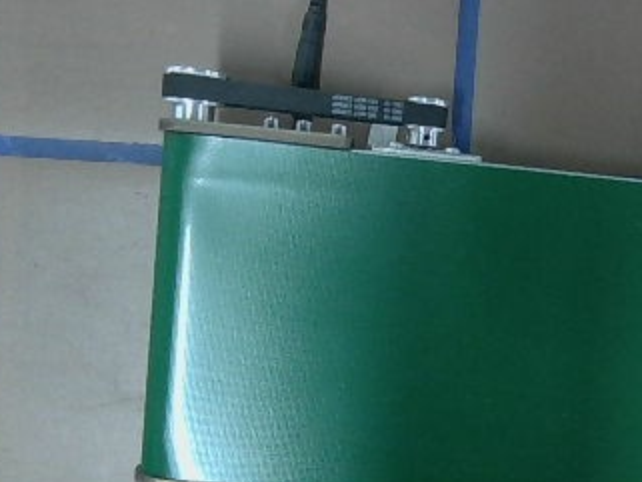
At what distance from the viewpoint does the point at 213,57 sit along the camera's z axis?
0.466m

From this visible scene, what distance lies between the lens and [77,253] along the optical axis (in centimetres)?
47.8

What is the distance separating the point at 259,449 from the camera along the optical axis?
40.1 centimetres

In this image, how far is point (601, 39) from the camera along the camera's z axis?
1.481 feet

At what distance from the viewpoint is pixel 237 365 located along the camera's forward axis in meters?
0.400

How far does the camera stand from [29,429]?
1.597 ft

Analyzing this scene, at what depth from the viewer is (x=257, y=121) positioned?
1.336 ft

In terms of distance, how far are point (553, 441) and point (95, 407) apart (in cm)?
23.3

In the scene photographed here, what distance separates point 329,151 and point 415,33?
10.1 cm

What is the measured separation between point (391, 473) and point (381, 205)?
4.58 inches

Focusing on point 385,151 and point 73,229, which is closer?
point 385,151

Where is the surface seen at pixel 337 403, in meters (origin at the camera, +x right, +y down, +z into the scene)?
(0.007, 0.070, 0.398)

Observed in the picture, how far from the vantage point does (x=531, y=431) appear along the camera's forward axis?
393 mm

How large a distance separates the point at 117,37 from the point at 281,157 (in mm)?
128

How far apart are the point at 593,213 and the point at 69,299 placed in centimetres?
26.2

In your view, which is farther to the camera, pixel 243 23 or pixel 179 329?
pixel 243 23

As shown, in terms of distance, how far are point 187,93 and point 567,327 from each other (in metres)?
0.188

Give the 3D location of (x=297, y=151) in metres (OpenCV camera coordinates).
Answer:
(-0.010, -0.037, 0.393)

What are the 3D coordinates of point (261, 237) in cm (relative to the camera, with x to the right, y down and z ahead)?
(-2.5, -0.2, 39.7)

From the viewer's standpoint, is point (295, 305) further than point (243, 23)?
No

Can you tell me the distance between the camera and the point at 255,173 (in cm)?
39.5
